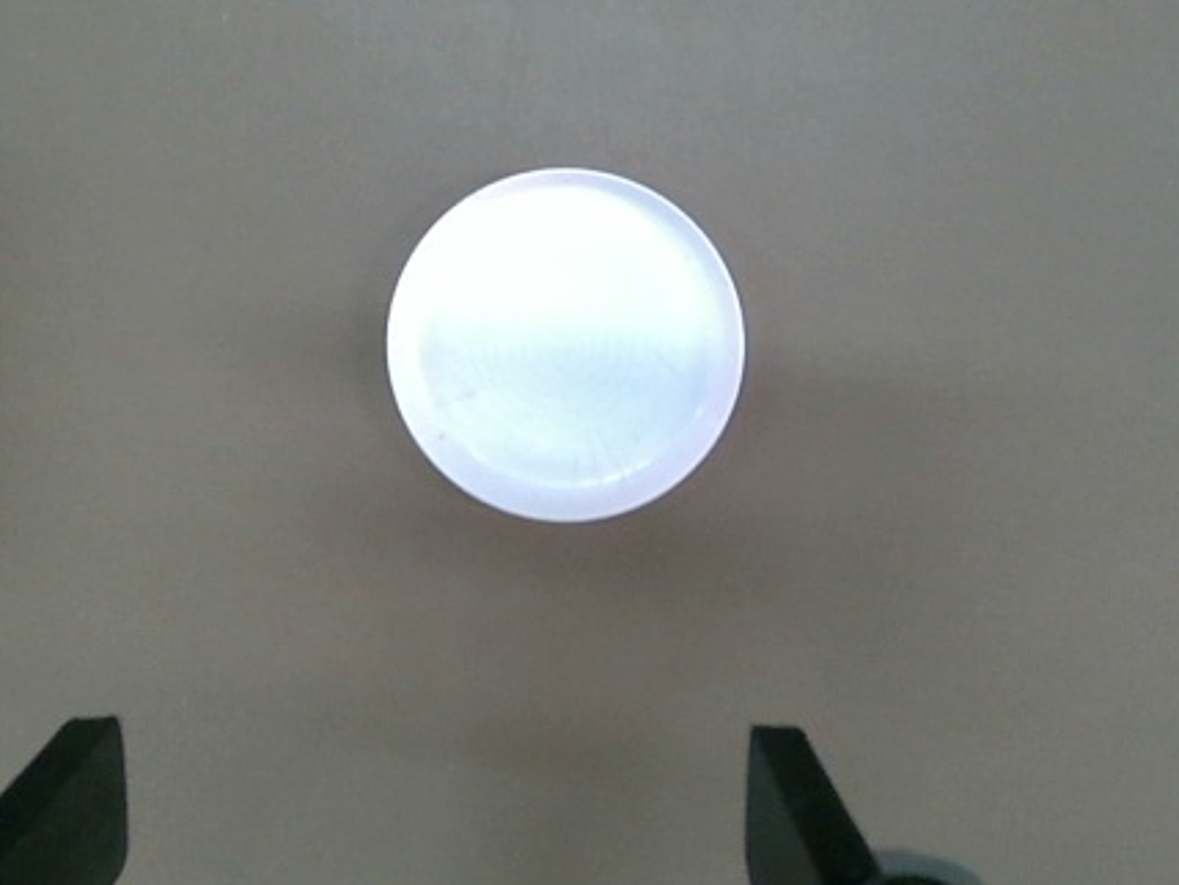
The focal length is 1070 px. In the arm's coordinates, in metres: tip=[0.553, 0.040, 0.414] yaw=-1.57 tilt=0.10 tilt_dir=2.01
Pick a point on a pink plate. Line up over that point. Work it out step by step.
Pink plate: pixel (567, 342)
Where the gripper would land: (554, 357)
Error right in the picture ≈ 0.006 m
Error up in the picture ≈ 0.008 m
Picture right, in the arm's axes = (cos(yaw), sin(yaw)) = (cos(-1.57), sin(-1.57)) = (0.001, -1.000)
Picture up, in the arm's axes = (-sin(yaw), cos(yaw)) = (1.000, 0.001)
Move = error right × picture right + error up × picture up = 0.006 × (0.001, -1.000) + 0.008 × (1.000, 0.001) = (0.008, -0.006) m
New position = tip + move = (0.553, 0.040) + (0.008, -0.006) = (0.561, 0.034) m
Distance to move = √(0.008² + (-0.006)²) = 0.010 m
Lined up to begin with (within 0.02 m)? 0.010 < 0.02, so yes
